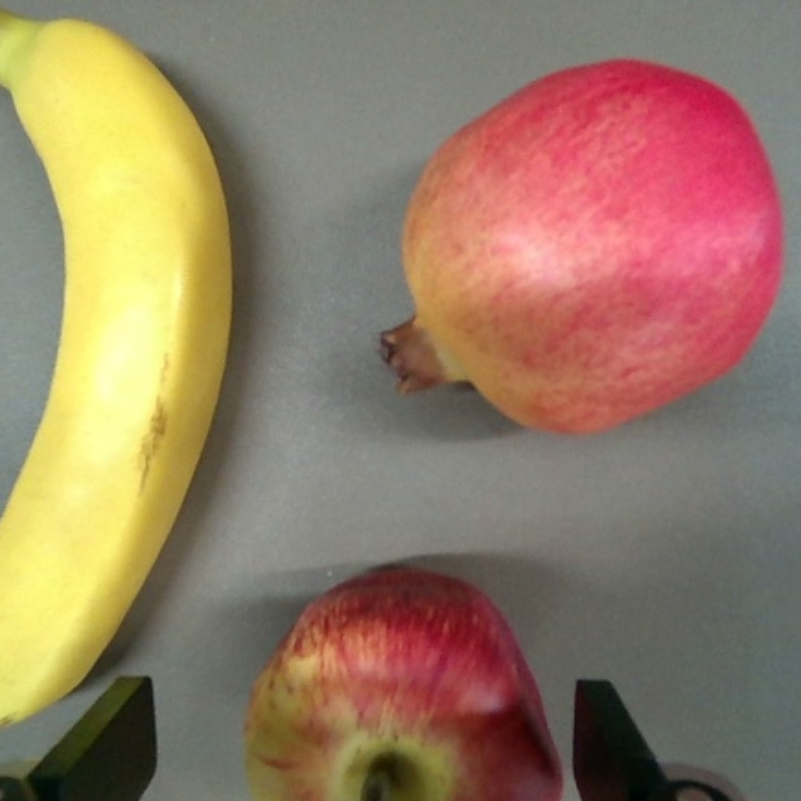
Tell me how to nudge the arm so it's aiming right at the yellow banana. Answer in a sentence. You point straight at the yellow banana after moving 0.056 meters to the left and 0.131 meters up.
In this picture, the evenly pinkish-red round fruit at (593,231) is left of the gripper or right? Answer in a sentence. To reach the evenly pinkish-red round fruit at (593,231), the hand has to go right.
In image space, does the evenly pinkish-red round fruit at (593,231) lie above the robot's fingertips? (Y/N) Y.
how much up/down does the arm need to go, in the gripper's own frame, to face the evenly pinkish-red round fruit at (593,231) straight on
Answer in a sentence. Relative to where the jaws point in the wrist view, the evenly pinkish-red round fruit at (593,231) is 0.103 meters up.
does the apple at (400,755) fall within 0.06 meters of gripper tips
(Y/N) Y
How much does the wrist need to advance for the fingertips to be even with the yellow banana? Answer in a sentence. The along-axis distance from the fingertips to the yellow banana works out to 0.011 meters.
